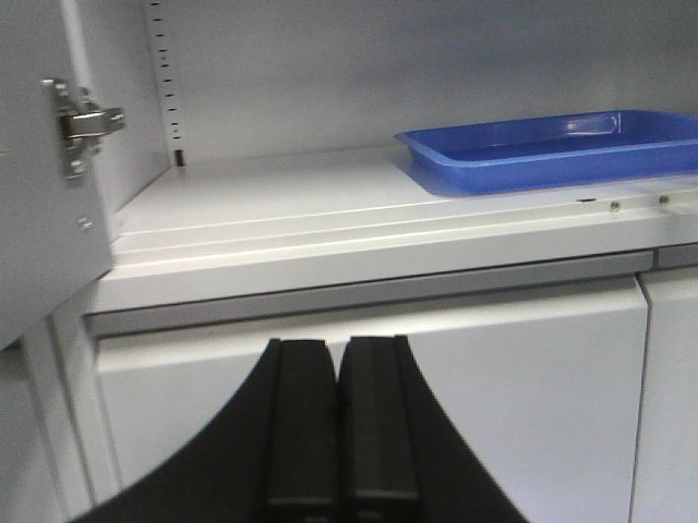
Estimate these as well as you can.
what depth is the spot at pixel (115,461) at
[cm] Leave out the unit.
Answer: 41.2
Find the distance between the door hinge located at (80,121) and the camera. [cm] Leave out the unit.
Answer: 34.7
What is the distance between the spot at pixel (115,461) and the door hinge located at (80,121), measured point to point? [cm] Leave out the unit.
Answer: 25.3
